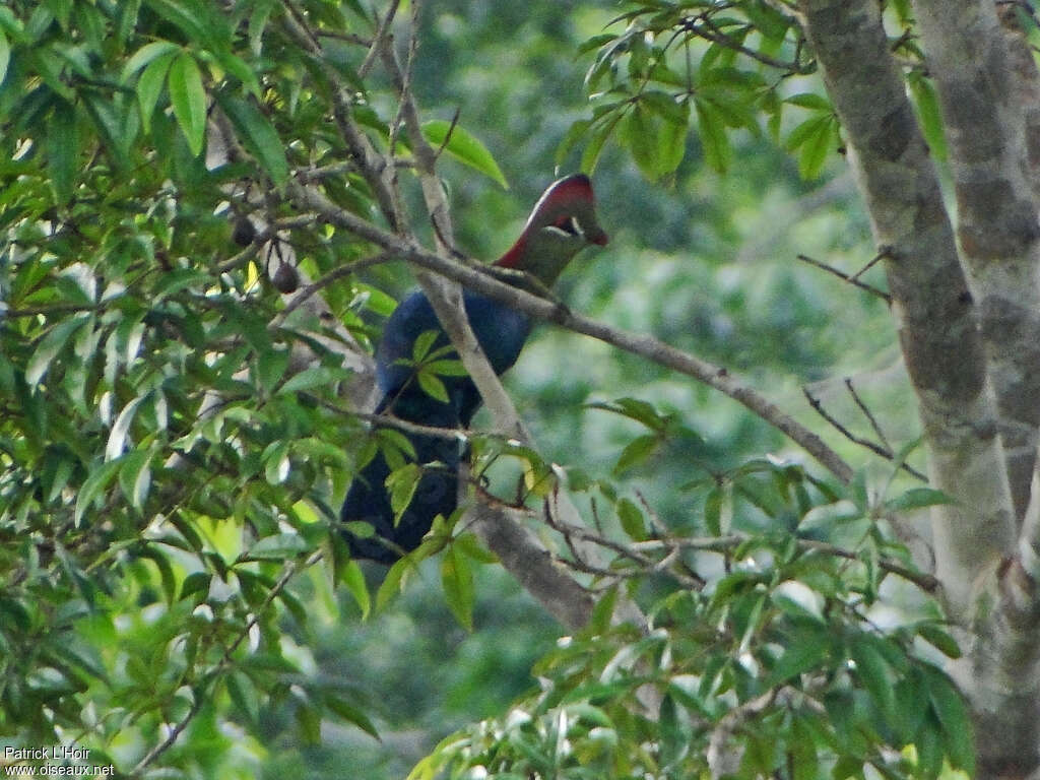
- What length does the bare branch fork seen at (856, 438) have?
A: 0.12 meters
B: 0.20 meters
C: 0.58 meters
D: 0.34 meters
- A
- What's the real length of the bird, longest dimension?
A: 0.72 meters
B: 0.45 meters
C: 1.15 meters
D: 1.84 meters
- B
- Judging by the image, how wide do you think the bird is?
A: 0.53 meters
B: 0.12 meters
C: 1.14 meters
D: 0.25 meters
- B
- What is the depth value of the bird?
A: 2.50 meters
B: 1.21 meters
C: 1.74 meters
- A
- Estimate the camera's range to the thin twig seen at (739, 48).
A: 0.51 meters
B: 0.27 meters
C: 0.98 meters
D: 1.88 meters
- D
